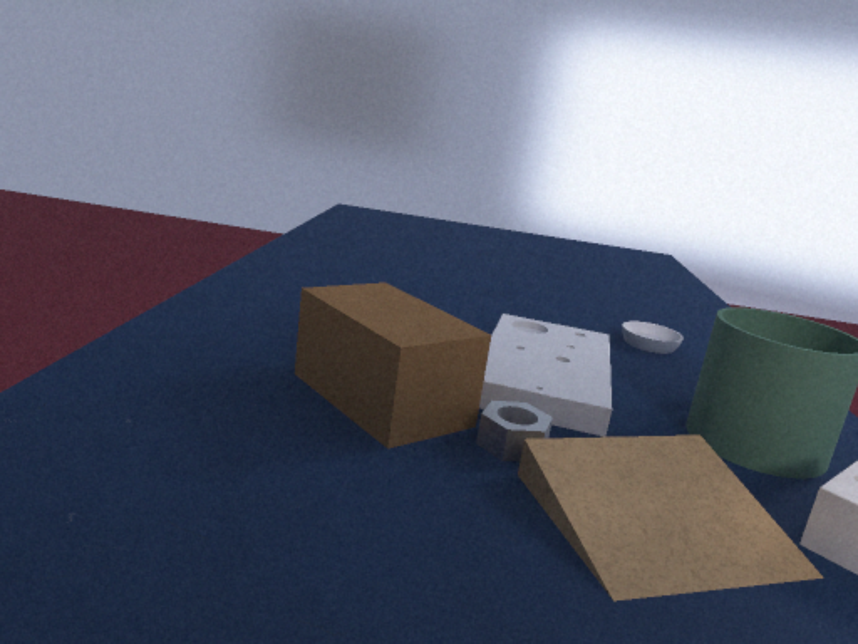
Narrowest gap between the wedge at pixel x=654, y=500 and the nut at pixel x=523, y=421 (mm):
11
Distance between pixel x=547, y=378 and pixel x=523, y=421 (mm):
62
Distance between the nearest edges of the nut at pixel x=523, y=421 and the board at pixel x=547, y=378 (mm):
21
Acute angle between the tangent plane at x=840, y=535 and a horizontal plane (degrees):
90
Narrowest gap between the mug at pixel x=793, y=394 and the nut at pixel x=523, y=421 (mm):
113
